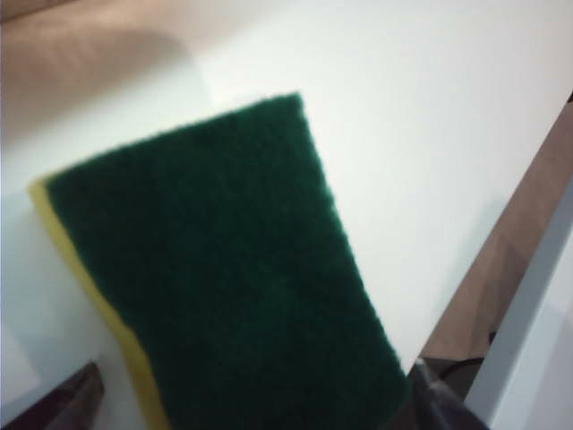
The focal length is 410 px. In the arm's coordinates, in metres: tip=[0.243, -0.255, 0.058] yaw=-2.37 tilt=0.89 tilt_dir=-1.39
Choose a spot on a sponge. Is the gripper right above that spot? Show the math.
Sponge: pixel (224, 268)
Spot straight below the gripper: (206, 362)
Error right in the picture ≈ 0.003 m
Error up in the picture ≈ 0.028 m
Picture right, in the arm's axes = (cos(yaw), sin(yaw)) = (cos(-2.37), sin(-2.37)) = (-0.717, -0.697)
Picture up, in the arm's axes = (-sin(yaw), cos(yaw)) = (0.697, -0.717)
Move = error right × picture right + error up × picture up = 0.003 × (-0.717, -0.697) + 0.028 × (0.697, -0.717) = (0.017, -0.022) m
Target = tip + move = (0.243, -0.255) + (0.017, -0.022) = (0.260, -0.277) m
Distance to move = √(0.017² + (-0.022)²) = 0.028 m
Lined up (within 0.02 m)? 0.028 ≥ 0.02, so no
